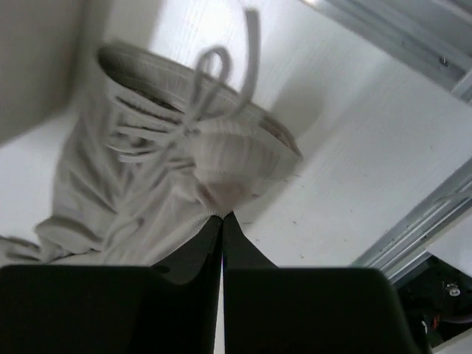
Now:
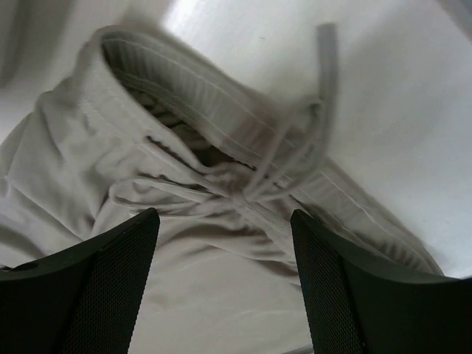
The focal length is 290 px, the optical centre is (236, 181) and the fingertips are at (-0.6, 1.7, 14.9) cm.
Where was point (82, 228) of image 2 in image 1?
[113, 202]
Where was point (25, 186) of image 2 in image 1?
[76, 168]
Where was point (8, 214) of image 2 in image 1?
[66, 202]
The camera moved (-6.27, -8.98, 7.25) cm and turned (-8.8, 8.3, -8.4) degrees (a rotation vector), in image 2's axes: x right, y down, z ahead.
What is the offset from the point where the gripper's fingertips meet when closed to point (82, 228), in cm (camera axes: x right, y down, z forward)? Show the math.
In image 1: (113, 202)
Lens distortion: small
With the camera's turn undone = (113, 202) rotated by (8.8, -8.3, 8.4) degrees = (60, 134)
Shift in y = 134 - 228 = -94 px
Pixels from centre = 134 - 181 = -47 px
Depth = (focal length · move down - pixels from centre · move ahead) / shift = (290 · (-8.98) - (-47) · 7.25) / (-94) = (-2604.2 - (-340.75)) / (-94) = -2263.45 / (-94) = 24.1 cm
Right of the camera ≈ -13.0 cm
Down from the camera ≈ 3.9 cm
From the fingertips = (right, down, depth) - fingertips = (-13.0, 3.9, 24.1) - (-0.6, 1.7, 14.9) = (-12.4, 2.2, 9.2) cm
If I closed now, would that point be between the fingertips? no
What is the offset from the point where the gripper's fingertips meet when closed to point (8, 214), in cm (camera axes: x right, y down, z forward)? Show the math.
In image 1: (66, 202)
Lens distortion: small
With the camera's turn undone = (66, 202) rotated by (8.8, -8.3, 8.4) degrees = (4, 126)
Shift in y = 126 - 214 = -88 px
Pixels from centre = 126 - 181 = -55 px
Depth = (focal length · move down - pixels from centre · move ahead) / shift = (290 · (-8.98) - (-55) · 7.25) / (-88) = (-2604.2 - (-398.75)) / (-88) = -2205.45 / (-88) = 25.1 cm
Right of the camera ≈ -20.1 cm
Down from the camera ≈ 2.9 cm
From the fingertips = (right, down, depth) - fingertips = (-20.1, 2.9, 25.1) - (-0.6, 1.7, 14.9) = (-19.5, 1.2, 10.2) cm
If I closed now, would that point be between the fingertips? no
